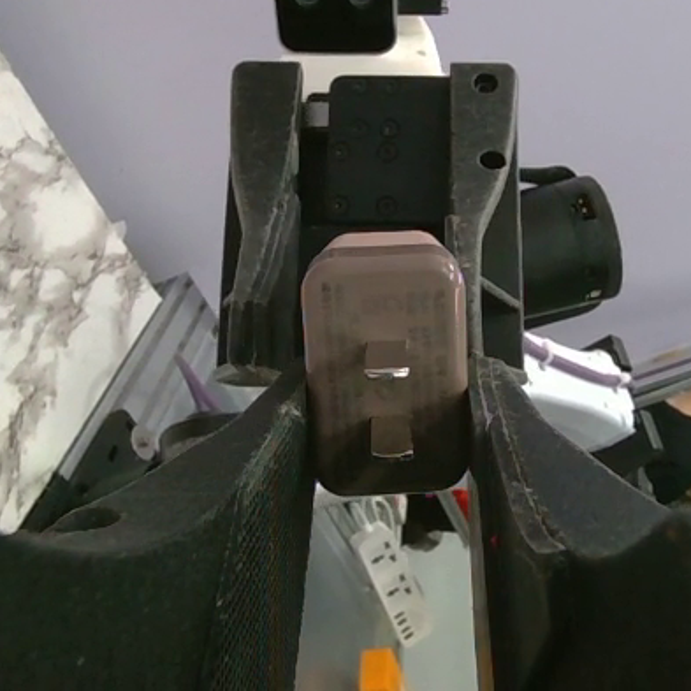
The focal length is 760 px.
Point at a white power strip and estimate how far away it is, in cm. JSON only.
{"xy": [377, 545], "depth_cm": 96.2}
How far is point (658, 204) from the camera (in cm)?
77.1
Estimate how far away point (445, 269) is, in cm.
12.3
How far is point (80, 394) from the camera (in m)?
0.586
